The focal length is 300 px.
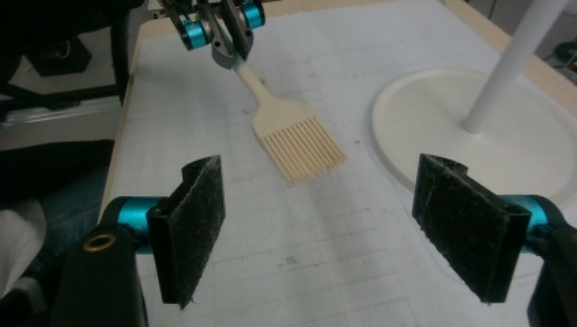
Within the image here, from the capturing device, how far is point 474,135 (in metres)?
0.302

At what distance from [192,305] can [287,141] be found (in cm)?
16.5

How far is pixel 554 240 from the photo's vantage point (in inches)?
2.47

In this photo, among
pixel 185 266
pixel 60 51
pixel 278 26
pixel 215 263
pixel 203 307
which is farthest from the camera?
pixel 60 51

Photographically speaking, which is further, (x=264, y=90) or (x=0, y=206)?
(x=0, y=206)

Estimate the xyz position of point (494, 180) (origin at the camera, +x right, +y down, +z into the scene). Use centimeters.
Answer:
(18.8, 1.6, 26.8)

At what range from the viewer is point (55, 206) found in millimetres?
359

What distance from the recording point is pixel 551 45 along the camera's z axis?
60.26 inches

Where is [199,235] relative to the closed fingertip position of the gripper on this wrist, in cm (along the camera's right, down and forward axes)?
(-3.5, 1.5, -2.6)

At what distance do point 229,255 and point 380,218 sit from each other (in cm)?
13.5

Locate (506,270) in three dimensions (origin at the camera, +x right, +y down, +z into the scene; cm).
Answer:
(5.2, 2.5, 6.9)

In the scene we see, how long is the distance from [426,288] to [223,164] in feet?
0.703

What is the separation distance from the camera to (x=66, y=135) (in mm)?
1267

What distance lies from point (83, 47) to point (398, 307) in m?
1.986

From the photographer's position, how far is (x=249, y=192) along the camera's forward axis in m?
0.286

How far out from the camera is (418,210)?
11.2cm

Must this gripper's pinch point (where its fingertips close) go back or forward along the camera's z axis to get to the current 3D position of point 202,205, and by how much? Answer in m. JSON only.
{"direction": "back", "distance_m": 0.022}

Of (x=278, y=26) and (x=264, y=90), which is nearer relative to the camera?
(x=264, y=90)

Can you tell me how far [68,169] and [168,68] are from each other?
0.602ft

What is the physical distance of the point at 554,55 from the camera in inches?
57.90

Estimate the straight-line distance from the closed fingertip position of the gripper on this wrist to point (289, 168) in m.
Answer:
0.020

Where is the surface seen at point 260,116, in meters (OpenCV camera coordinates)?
(-0.015, -0.024, 0.154)

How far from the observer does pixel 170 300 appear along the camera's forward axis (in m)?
0.073

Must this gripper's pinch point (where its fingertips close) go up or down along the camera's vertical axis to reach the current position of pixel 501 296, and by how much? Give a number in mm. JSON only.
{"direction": "down", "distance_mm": 26}

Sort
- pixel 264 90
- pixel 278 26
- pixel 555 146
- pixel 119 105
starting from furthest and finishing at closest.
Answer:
pixel 119 105 → pixel 278 26 → pixel 555 146 → pixel 264 90

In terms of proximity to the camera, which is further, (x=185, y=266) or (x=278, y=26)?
(x=278, y=26)

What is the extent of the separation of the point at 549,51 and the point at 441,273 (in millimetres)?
1902
